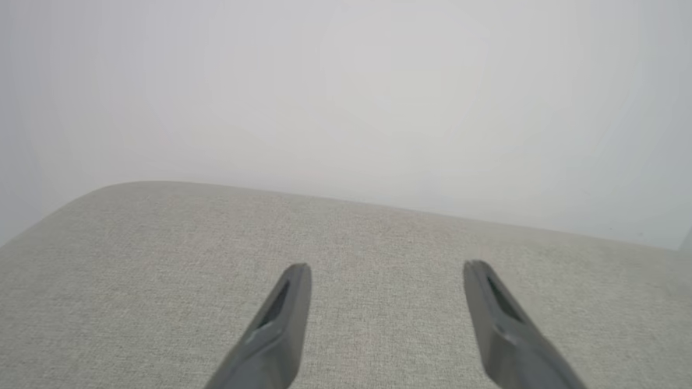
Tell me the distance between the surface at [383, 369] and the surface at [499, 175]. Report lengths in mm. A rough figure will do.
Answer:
504 mm
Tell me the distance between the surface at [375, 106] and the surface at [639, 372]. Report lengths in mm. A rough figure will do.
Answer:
493 mm
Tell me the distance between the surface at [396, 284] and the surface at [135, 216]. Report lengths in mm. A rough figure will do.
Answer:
292 mm
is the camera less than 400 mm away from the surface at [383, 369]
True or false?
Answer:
True
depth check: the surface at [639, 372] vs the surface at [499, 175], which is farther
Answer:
The surface at [499, 175]
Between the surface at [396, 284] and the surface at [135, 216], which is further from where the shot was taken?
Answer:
The surface at [135, 216]
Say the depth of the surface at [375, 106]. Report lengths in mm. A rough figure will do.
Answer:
628 mm
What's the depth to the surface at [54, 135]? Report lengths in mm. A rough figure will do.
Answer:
666 mm
